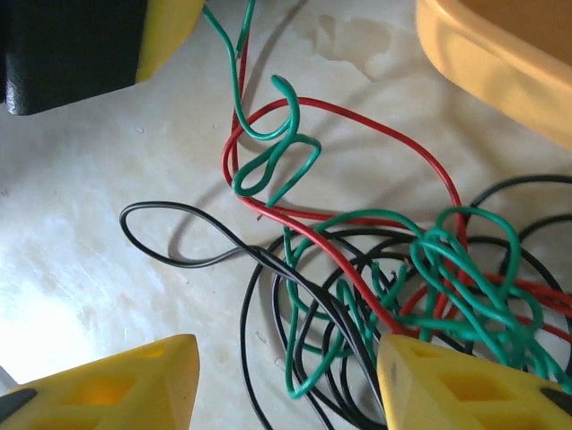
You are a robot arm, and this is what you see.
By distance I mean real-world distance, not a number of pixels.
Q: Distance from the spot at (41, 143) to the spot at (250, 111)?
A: It's about 14.1 centimeters.
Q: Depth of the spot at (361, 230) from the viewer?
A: Close to 17.1 centimeters.
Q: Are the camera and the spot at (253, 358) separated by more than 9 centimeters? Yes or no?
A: Yes.
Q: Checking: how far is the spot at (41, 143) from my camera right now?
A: 22.3 centimeters or so.
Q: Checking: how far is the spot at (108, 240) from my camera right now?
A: About 20.8 centimeters from the camera.
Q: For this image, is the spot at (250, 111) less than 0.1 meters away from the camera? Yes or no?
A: No.
